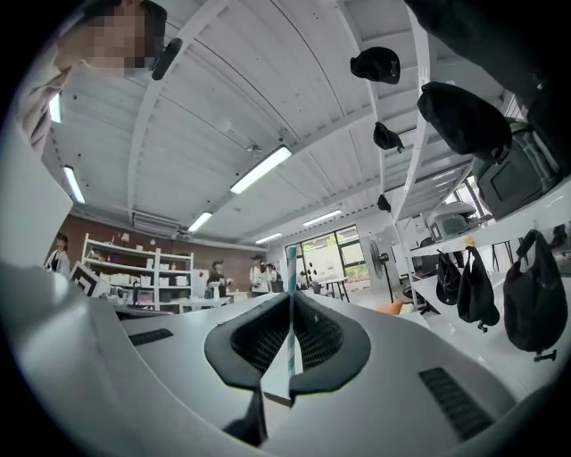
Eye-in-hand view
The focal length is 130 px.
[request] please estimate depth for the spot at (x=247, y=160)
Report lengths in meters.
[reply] The camera is 2.072 meters from the spot at (x=247, y=160).
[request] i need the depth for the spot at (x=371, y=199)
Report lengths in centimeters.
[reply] The spot at (x=371, y=199) sits about 405.3 centimeters away.
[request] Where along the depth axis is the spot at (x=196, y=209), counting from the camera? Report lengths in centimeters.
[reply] That's 310.0 centimeters.
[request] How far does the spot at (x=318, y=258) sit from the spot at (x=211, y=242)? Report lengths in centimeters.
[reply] 413.5 centimeters or so.
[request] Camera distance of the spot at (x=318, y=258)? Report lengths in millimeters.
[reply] 5206 millimeters from the camera.
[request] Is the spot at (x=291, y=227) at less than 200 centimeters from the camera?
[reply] no
